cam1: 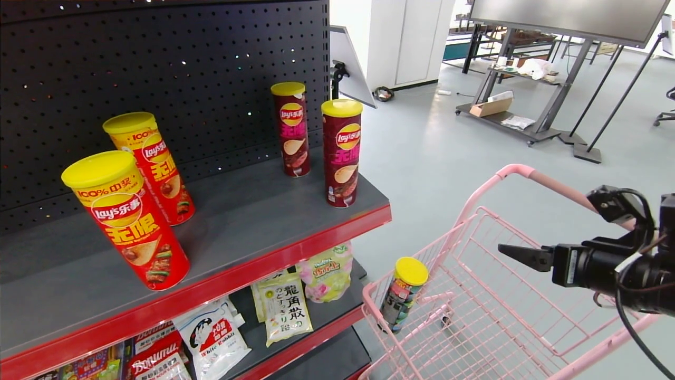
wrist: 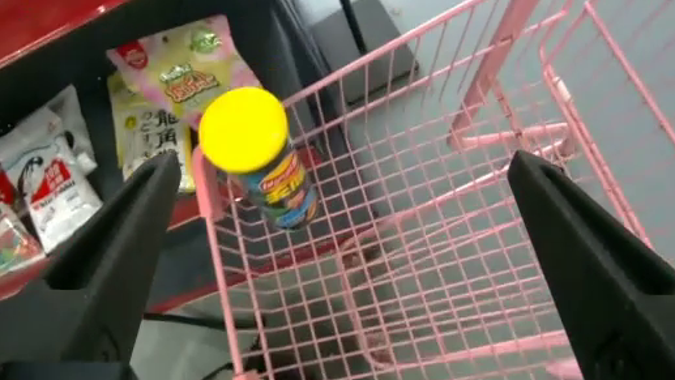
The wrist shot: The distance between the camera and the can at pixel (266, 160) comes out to 0.319 meters.
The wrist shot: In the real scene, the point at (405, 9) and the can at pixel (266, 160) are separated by 1.162 meters, point to point.
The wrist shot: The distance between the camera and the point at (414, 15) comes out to 1.315 meters.
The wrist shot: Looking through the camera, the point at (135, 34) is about 0.715 meters away.
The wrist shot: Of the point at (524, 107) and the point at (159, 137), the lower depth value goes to the point at (159, 137).
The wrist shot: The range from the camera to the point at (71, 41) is 0.693 meters.
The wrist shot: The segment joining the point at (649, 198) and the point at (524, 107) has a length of 0.329 meters.
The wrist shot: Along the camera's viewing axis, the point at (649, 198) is 0.990 meters out.
